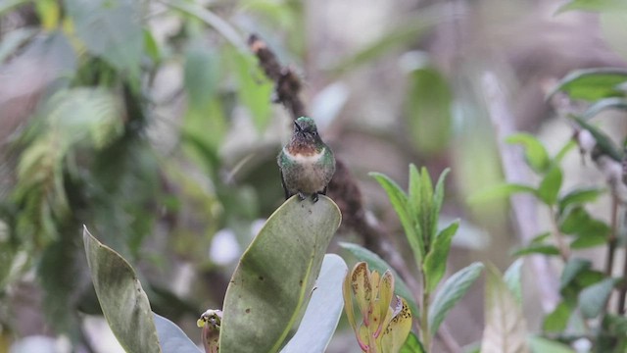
Operator: Can you estimate how wide the hummingbird actually is?
[A] 13 mm
[B] 19 mm
[C] 46 mm
[D] 30 mm
Robot: [D]
Operator: what length is the glossy green leaf at (403, 214)
[A] 32 mm
[B] 18 mm
[C] 56 mm
Robot: [C]
Operator: Determine the distance from the glossy green leaf at (403, 214) to the plant stem at (611, 237).
[A] 217 mm
[B] 401 mm
Robot: [A]
Operator: How big is the large green leaf at (381, 270) along its longest side?
[A] 110 mm
[B] 34 mm
[C] 62 mm
[D] 19 mm
Robot: [C]
